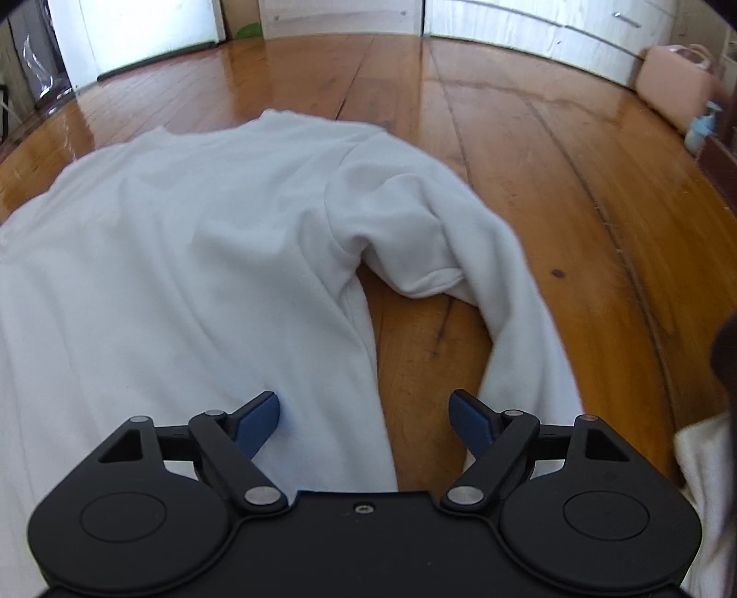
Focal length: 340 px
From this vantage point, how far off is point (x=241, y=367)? 17 cm
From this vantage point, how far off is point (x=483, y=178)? 29 cm
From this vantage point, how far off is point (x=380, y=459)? 15 cm
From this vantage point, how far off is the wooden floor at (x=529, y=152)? 33 cm
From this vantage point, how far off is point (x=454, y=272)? 20 cm
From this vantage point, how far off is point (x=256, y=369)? 17 cm
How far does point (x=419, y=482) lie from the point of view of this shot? 15 cm
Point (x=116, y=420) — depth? 15 cm
